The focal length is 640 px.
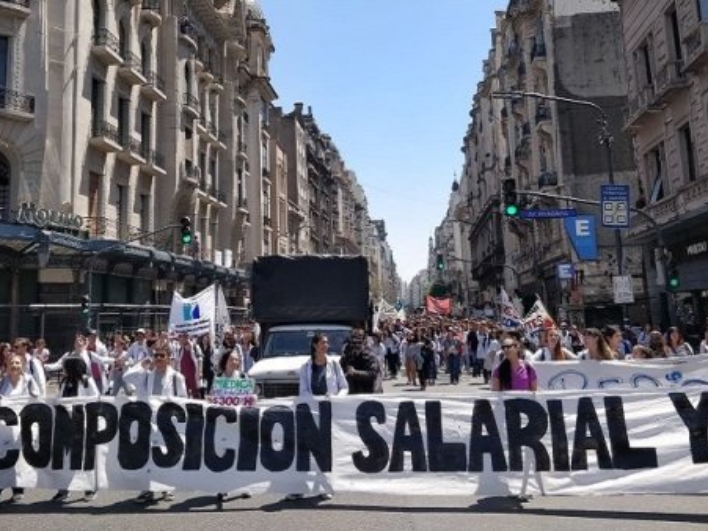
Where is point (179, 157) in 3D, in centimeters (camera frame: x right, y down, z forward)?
(-1037, -639, 3771)

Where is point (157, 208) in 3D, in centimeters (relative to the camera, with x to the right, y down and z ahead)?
(-1129, -329, 3643)

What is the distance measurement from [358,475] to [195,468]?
1.89 metres

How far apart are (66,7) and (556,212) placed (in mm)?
22052

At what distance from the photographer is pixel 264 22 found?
61385 mm

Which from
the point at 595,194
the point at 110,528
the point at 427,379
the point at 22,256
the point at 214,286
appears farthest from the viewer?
the point at 595,194

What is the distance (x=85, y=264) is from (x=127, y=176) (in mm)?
7318

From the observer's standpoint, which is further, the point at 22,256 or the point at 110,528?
the point at 22,256

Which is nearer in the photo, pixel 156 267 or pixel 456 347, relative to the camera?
pixel 456 347

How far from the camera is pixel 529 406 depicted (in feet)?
24.2

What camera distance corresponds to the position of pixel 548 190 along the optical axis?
1654 inches

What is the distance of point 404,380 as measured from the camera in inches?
908

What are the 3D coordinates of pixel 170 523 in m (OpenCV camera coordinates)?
(-1.86, 2.62, 6.43)

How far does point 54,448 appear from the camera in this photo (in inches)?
297

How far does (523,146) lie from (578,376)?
1610 inches

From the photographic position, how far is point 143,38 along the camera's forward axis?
34.9 meters

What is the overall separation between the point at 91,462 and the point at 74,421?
53 cm

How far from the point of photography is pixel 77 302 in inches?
1053

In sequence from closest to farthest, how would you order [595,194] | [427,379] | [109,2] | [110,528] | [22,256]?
[110,528], [427,379], [22,256], [109,2], [595,194]

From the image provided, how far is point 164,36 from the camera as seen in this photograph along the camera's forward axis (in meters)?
37.4

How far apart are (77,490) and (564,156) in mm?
37440

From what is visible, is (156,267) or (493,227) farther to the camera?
(493,227)

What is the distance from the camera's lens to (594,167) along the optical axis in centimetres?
3974
